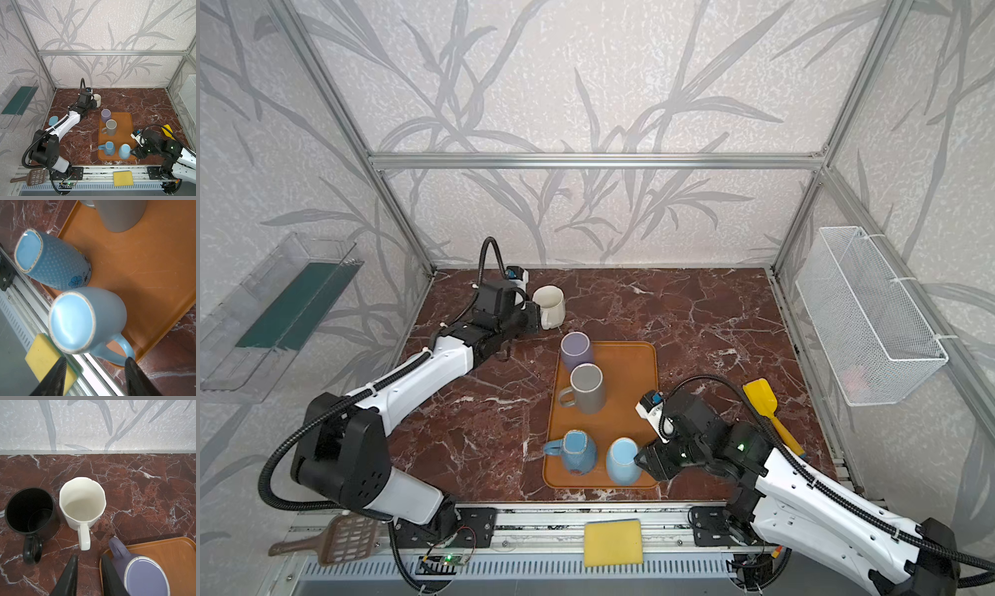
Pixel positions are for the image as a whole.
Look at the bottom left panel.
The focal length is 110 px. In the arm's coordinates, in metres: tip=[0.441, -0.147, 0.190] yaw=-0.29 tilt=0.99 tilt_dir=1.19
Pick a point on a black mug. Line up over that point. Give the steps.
Black mug: pixel (30, 508)
Spot straight below the gripper: (78, 564)
Offset right in the picture ~ -0.117 m
Offset up in the picture ~ 0.105 m
Picture right, in the arm's axes = (cos(yaw), sin(yaw)) = (cos(-0.29), sin(-0.29)) = (0.958, -0.286)
Picture up, in the arm's axes = (-sin(yaw), cos(yaw)) = (0.286, 0.958)
Move = offset right * picture right + offset up * picture up = -0.117 * (0.958, -0.286) + 0.105 * (0.286, 0.958) = (-0.082, 0.134) m
Goal = tip + move = (0.441, -0.147) + (-0.082, 0.134) = (0.359, -0.013) m
Length of the move = sqrt((-0.082)**2 + 0.134**2) = 0.157 m
Lined up already (within 0.02 m)? 0.157 >= 0.02, so no
